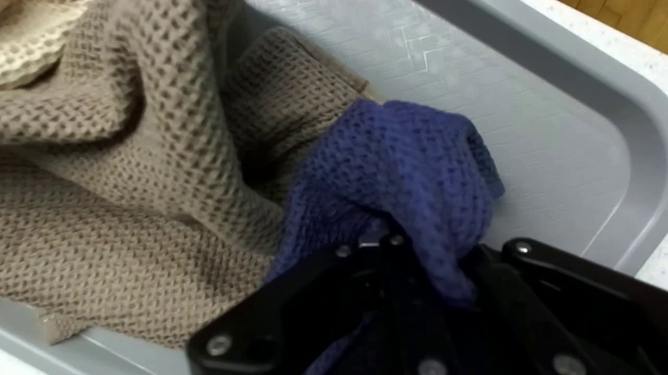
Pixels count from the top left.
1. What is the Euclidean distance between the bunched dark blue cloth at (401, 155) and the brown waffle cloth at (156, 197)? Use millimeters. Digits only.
109
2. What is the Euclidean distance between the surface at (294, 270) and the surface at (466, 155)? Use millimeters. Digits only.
68
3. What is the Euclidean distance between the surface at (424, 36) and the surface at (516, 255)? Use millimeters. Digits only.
132
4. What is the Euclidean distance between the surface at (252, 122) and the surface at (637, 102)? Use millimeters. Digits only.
189
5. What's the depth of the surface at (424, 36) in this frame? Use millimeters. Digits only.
200
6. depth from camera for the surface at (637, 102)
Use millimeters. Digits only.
187
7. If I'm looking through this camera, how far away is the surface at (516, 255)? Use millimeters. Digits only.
113
